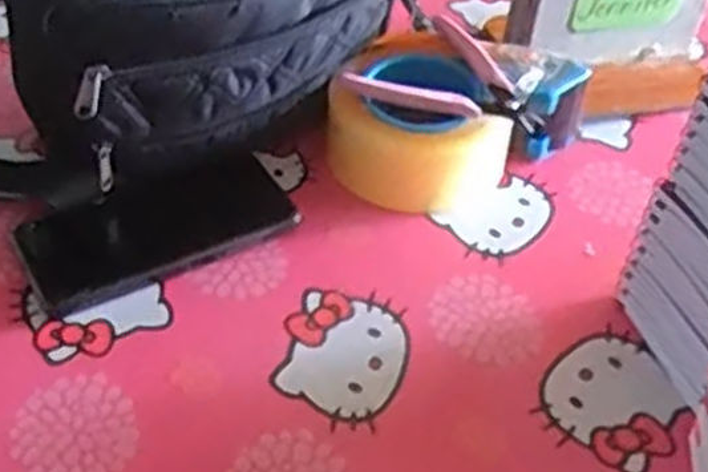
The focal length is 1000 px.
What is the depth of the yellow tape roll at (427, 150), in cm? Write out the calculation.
Edge pixels: (326, 122), (514, 123)
Actual size: about 12.5 cm
Apparent size = sqrt((514 - 326)^2 + (123 - 122)^2) = 188 px
Distance from the camera = focal length * actual size / apparent size = 1000 * 12.5 / 188 = 66.5 cm
